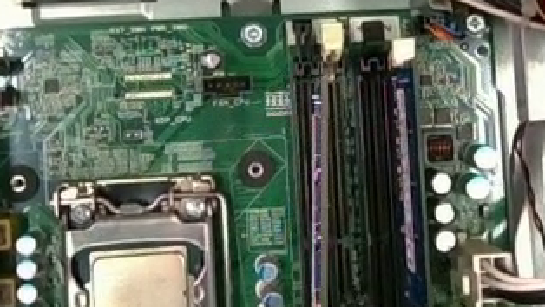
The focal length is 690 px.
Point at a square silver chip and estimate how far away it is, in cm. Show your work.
Location: (141, 287)
Edge pixels: (90, 305), (192, 299)
Apparent span = √((192 - 90)² + (305 - 299)²) = 102 px
Actual span ≈ 3.1 cm
Depth = focal length · actual span / apparent span = 690 · 3.1 / 102 = 21.0 cm
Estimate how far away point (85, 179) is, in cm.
21.8
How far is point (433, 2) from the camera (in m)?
0.226
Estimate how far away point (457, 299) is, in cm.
21.7
